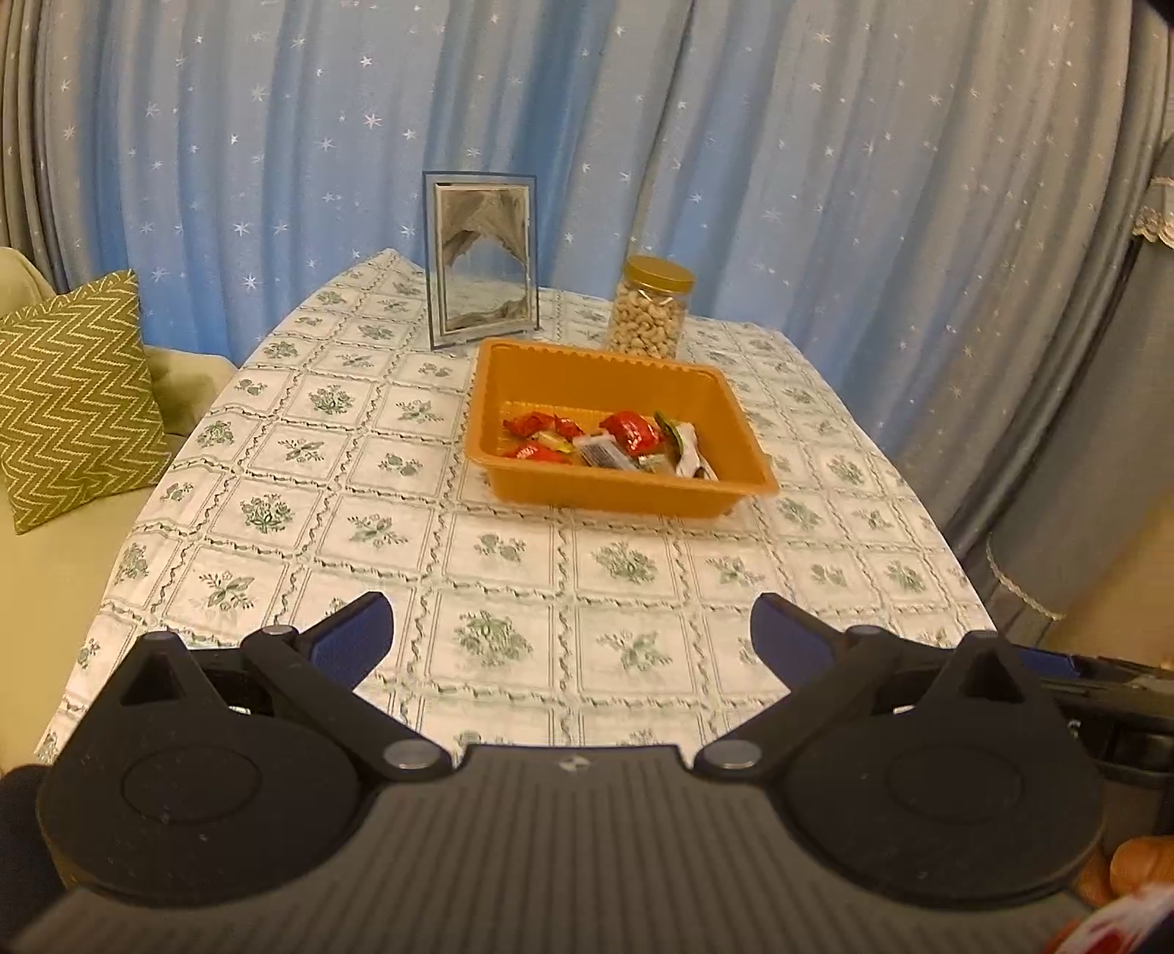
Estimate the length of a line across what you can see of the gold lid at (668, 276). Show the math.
True size ≈ 9.2 cm
Edges: (624, 263), (693, 284)
Apparent size = √((693 − 624)² + (284 − 263)²) = 72 px
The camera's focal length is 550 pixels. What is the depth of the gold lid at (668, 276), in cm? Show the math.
Depth = focal length × true size / apparent size = 550 × 9.2 / 72 = 70.3 cm
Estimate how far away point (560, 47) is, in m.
0.734
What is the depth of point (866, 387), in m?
1.106
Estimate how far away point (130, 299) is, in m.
0.719
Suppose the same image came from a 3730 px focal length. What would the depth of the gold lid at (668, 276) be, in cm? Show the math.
Depth = focal length × true size / apparent size = 3730 × 9.2 / 72 = 476.6 cm
